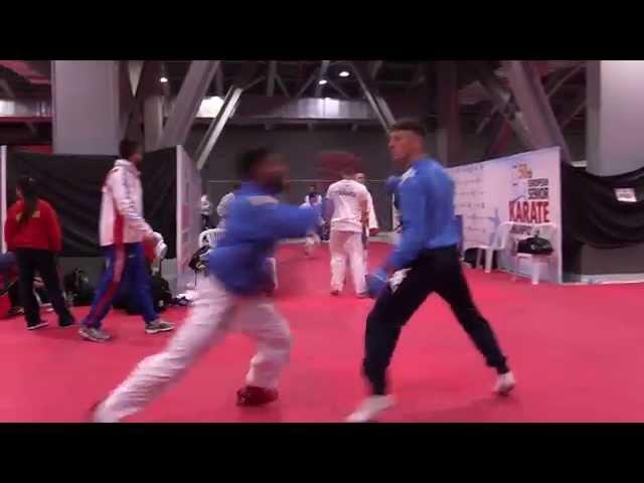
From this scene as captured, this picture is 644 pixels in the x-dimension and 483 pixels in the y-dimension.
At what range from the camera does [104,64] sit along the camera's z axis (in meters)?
8.06

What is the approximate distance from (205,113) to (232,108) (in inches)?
141

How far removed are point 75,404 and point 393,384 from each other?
1.92 meters

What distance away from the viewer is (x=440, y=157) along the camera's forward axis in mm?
18094

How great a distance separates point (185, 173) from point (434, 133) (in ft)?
46.6

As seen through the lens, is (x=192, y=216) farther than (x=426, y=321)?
Yes

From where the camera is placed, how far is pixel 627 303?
711cm

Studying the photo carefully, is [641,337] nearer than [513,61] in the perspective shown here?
Yes

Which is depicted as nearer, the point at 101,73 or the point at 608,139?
the point at 101,73

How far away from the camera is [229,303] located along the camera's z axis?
2.94 m

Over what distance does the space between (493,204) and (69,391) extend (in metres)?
8.81

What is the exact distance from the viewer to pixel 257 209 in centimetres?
278

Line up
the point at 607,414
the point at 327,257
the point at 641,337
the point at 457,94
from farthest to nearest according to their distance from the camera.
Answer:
the point at 457,94 → the point at 327,257 → the point at 641,337 → the point at 607,414

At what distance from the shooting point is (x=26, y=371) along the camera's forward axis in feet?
14.0

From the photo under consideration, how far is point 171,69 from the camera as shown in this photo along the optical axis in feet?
64.1

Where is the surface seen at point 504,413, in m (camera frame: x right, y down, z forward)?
(0.99, 0.93, 3.26)

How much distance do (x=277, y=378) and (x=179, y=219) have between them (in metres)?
4.75

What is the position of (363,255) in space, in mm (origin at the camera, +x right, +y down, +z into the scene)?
(556, 181, 7988)

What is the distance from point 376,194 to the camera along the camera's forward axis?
2300 cm

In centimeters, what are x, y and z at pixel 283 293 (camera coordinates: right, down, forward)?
(-22, 30, 348)

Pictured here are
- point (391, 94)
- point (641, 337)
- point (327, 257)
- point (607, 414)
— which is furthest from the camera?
point (391, 94)

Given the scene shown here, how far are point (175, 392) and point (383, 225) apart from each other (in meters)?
20.1

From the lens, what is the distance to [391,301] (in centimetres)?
313
